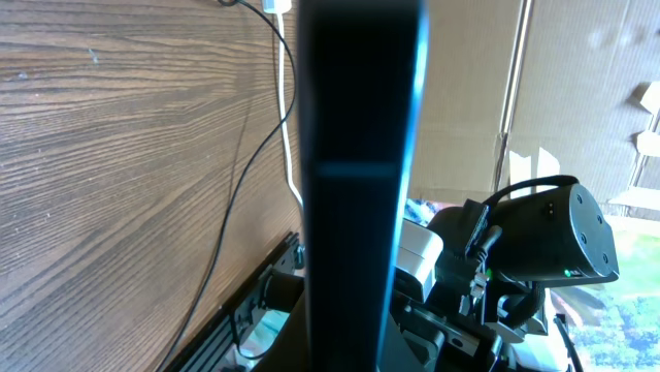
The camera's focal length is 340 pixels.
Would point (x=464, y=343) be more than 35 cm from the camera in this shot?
No.
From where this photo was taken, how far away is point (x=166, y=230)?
38.3 cm.
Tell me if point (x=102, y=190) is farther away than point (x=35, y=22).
Yes.
